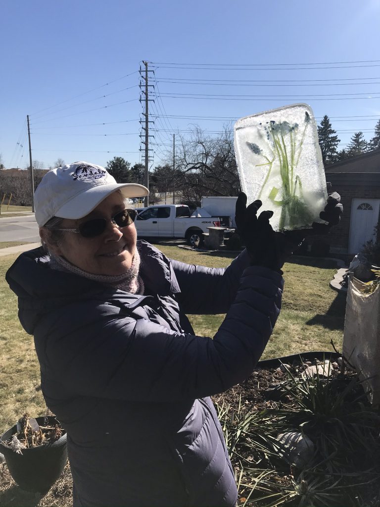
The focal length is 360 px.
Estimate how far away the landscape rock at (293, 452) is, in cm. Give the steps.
Edges: (278, 444), (313, 444)
Physical size ≈ 24.7 cm
Apparent size = 313 - 278 = 35 px
Depth = focal length × physical size / apparent size = 360 × 24.7 / 35 = 254.1 cm
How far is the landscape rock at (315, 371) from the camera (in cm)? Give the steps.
Edges: (301, 373), (331, 371)
Physical size ≈ 28.8 cm
Apparent size = √((331 - 301)² + (373 - 371)²) = 30 px
Depth = focal length × physical size / apparent size = 360 × 28.8 / 30 = 345.6 cm
